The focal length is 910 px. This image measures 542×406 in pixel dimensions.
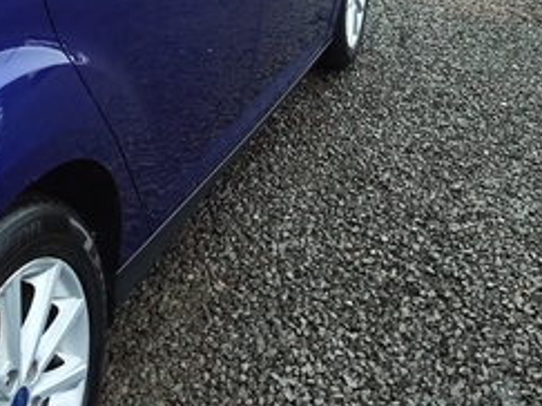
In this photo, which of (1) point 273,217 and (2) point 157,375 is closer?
(2) point 157,375

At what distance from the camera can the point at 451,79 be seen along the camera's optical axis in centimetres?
445

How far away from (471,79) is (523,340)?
217cm

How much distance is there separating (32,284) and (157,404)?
2.40ft

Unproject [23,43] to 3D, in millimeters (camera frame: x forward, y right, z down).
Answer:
(1451, -405, -260)

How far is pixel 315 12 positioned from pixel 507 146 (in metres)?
0.97

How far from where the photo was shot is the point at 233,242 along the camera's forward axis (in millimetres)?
2960

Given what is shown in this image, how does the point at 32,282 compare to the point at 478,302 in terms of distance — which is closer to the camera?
the point at 32,282

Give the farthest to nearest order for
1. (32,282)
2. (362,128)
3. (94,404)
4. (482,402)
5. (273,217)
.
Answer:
(362,128) > (273,217) > (482,402) > (94,404) > (32,282)

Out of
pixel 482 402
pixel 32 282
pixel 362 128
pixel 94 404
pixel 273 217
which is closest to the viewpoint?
pixel 32 282

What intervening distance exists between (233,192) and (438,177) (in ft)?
2.56

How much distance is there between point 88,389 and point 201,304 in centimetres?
79

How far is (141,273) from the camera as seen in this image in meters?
2.14

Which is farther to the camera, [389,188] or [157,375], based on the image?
[389,188]

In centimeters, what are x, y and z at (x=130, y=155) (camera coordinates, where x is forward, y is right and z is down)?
(191, -30, -10)

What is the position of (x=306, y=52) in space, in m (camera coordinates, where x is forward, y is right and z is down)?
(3.49, 0.14, -0.58)

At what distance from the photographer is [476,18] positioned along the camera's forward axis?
17.8 ft

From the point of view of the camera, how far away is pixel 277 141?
3.68 meters

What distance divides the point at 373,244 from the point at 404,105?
1293 millimetres

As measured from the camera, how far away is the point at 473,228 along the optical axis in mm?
3104

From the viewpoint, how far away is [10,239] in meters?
1.47

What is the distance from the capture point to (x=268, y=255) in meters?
2.90

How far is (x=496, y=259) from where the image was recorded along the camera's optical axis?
293 cm
